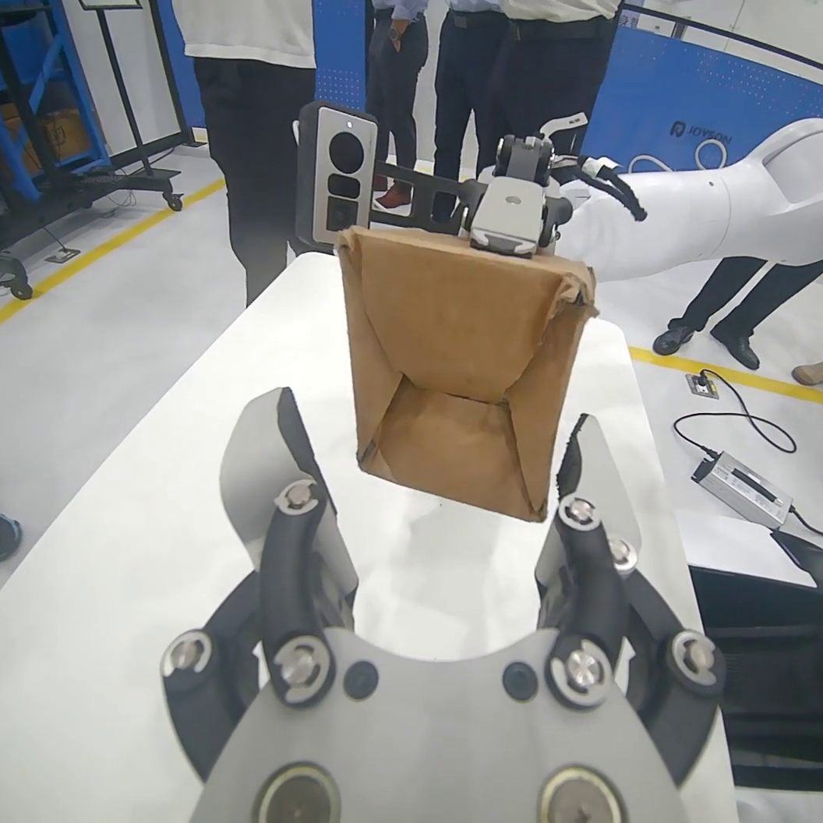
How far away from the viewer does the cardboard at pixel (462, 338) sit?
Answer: About 11.2 centimeters.
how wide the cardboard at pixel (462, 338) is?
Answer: About 6.9 centimeters.
